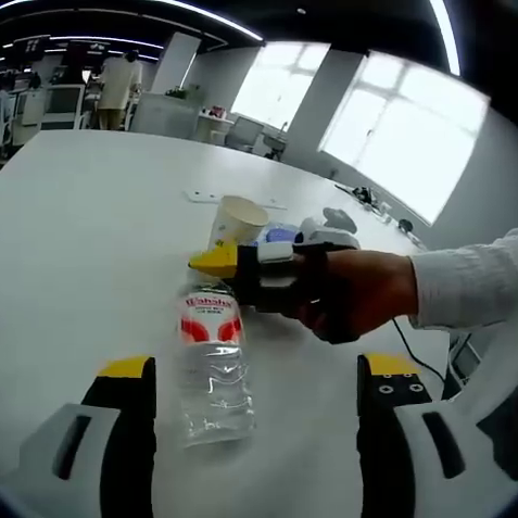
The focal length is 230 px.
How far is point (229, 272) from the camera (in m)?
0.211
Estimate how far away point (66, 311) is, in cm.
15.4
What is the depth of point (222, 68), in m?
3.978
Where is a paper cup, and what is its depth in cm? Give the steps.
Position in the image: (241, 219)
Edges: (215, 220), (259, 232)
Size in the image = √((259 - 215)² + (232 - 220)²) = 46 px
Actual size ≈ 5.5 cm
Depth = focal length × actual size / size in the image = 230 × 5.5 / 46 = 27.5 cm
